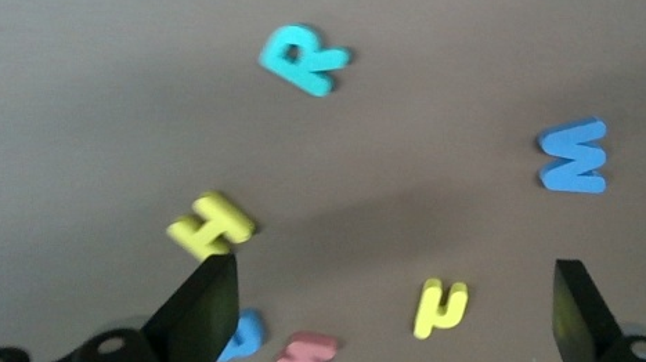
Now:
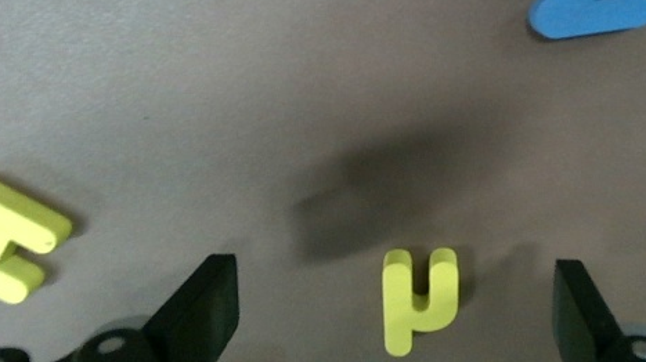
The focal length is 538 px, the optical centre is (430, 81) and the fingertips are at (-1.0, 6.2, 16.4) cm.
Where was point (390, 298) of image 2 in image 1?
[424, 304]
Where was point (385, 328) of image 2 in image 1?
[417, 320]
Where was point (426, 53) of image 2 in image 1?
[479, 179]
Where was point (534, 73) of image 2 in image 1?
[535, 202]
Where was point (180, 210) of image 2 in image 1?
[317, 232]
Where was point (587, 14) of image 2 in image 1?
[571, 181]
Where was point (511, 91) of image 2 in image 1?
[520, 208]
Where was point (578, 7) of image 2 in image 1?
[568, 177]
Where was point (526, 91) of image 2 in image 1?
[529, 210]
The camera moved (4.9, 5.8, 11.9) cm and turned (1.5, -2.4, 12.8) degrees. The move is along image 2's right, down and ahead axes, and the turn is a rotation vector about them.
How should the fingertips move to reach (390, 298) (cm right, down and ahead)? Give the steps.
Match in image 1: (424, 304)
Lens distortion: small
Without the rotation = (424, 304) rotated by (-1.5, 2.4, -12.8) degrees = (498, 314)
Parallax in x = 498 - 390 = 108 px
Pixels from centre = 498 - 430 = 68 px
Depth = (focal length * move right - pixels from centre * move ahead) / parallax = (538 * 4.9 - 68 * 11.9) / 108 = (2636.2 - 809.2) / 108 = 1827 / 108 = 16.9 cm
Right of the camera = (x - centre x) * depth / focal length = (390 - 430) * 16.9 / 538 = -1.3 cm
Down from the camera = (y - centre y) * depth / focal length = (298 - 81) * 16.9 / 538 = 6.8 cm
From the fingertips = (right, down, depth) - fingertips = (-1.3, 6.8, 16.9) - (-1.0, 6.2, 16.4) = (-0.3, 0.6, 0.5) cm
Between the fingers? yes
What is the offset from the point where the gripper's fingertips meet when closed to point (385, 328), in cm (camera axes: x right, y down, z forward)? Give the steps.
Match in image 1: (417, 320)
Lens distortion: small
Without the rotation = (417, 320) rotated by (-1.5, 2.4, -12.8) degrees = (495, 332)
Parallax in x = 495 - 385 = 110 px
Pixels from centre = 495 - 430 = 65 px
Depth = (focal length * move right - pixels from centre * move ahead) / parallax = (538 * 4.9 - 65 * 11.9) / 110 = (2636.2 - 773.5) / 110 = 1862.7 / 110 = 16.9 cm
Right of the camera = (x - centre x) * depth / focal length = (385 - 430) * 16.9 / 538 = -1.4 cm
Down from the camera = (y - centre y) * depth / focal length = (328 - 81) * 16.9 / 538 = 7.8 cm
From the fingertips = (right, down, depth) - fingertips = (-1.4, 7.8, 16.9) - (-1.0, 6.2, 16.4) = (-0.4, 1.6, 0.5) cm
Between the fingers? maybe
